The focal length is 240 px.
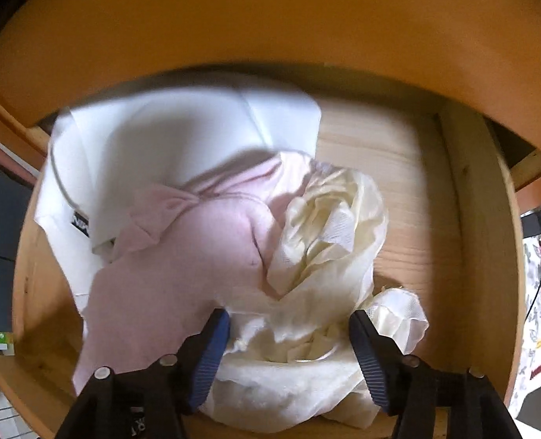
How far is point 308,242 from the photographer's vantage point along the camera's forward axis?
0.116 meters

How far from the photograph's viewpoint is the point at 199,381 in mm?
66

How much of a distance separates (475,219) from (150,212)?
22.2cm

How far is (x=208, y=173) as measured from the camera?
0.483 feet

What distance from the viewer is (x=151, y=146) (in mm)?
138

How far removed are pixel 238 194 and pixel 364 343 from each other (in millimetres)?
92

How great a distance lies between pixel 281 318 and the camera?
0.342 ft

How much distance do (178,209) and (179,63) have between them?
0.073m

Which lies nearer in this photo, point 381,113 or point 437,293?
point 437,293

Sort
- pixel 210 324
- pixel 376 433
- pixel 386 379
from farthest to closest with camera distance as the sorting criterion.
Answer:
pixel 376 433
pixel 210 324
pixel 386 379

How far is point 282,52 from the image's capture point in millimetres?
80

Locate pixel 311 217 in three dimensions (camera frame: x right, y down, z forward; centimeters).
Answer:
(2.0, -0.1, 12.0)

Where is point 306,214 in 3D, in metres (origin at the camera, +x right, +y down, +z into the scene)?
(0.018, -0.002, 0.121)

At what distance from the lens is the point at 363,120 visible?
0.638 ft

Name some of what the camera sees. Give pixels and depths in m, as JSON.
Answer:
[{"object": "pink garment", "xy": [188, 248], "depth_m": 0.113}, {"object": "drawer", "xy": [474, 217], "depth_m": 0.138}, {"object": "white garment", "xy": [173, 143], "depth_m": 0.142}]

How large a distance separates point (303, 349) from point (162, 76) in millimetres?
196

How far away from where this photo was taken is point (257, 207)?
4.79 inches

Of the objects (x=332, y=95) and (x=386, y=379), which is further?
(x=332, y=95)
